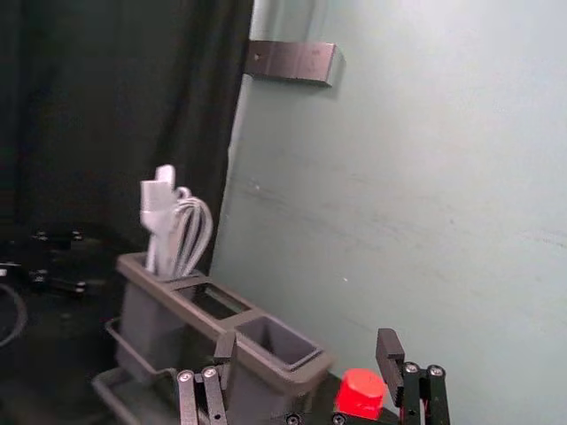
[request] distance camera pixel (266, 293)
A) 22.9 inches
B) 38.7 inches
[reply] B
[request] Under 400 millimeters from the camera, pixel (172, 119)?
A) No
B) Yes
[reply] A
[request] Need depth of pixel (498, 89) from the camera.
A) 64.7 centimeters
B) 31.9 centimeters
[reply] A
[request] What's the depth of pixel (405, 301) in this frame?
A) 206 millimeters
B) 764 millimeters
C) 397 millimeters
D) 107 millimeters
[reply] B
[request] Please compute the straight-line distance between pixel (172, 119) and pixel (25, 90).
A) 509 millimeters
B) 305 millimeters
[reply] B
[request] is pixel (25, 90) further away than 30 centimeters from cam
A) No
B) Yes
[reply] B
